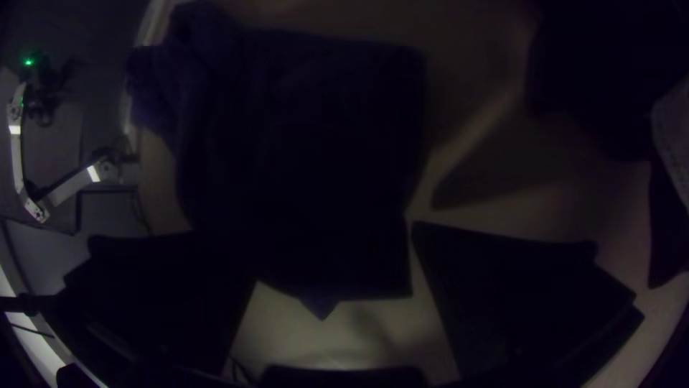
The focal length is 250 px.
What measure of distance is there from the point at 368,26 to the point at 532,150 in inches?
4.69

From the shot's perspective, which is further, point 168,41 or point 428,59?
point 168,41

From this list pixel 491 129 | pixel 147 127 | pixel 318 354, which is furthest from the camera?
pixel 147 127

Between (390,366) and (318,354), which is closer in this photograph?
(390,366)

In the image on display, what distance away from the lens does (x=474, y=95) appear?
0.355ft

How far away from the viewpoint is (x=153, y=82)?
30.0cm

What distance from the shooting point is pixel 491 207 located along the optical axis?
0.104 meters

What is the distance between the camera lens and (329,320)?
0.513 ft

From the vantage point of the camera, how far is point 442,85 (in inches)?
4.60

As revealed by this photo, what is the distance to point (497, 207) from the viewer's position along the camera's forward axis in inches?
4.05

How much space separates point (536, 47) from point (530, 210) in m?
0.083

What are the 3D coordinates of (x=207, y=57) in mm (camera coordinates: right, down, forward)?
(-132, -103, 195)

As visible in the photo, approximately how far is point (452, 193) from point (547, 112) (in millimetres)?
65

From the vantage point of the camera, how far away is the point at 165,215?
13.28 inches

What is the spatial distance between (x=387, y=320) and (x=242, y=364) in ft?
0.885

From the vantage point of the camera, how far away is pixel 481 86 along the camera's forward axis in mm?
106

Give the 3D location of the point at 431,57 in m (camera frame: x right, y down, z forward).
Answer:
(0.047, -0.058, 0.119)

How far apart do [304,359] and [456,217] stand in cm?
18.8

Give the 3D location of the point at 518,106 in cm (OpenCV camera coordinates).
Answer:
(8.4, -2.8, 9.6)

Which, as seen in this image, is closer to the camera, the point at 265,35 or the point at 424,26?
the point at 424,26

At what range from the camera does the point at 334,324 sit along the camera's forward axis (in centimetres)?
15.4

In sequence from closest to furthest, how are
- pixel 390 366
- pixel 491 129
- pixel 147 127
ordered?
1. pixel 491 129
2. pixel 390 366
3. pixel 147 127

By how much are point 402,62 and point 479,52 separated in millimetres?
44
